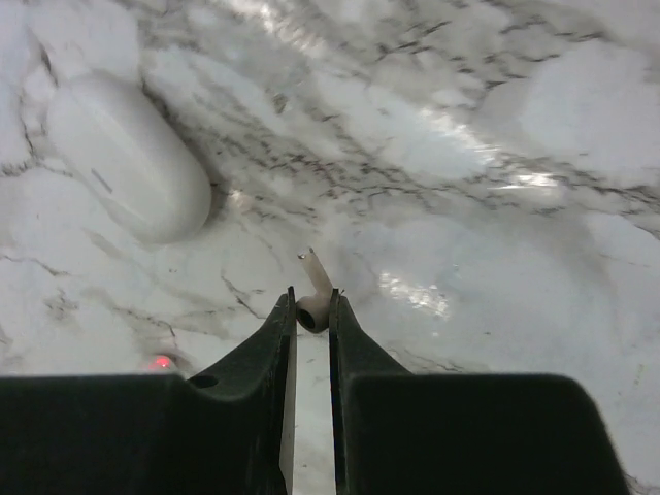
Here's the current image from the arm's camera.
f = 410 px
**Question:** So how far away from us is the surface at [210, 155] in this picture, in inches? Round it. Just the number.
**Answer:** 6

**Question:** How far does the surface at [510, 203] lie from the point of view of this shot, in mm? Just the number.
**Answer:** 163

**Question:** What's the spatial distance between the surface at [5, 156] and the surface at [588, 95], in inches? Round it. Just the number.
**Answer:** 9

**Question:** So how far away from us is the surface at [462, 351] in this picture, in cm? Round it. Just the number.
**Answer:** 19

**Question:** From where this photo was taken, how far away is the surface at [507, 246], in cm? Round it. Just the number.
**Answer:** 17

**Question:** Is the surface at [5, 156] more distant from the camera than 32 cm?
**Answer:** no

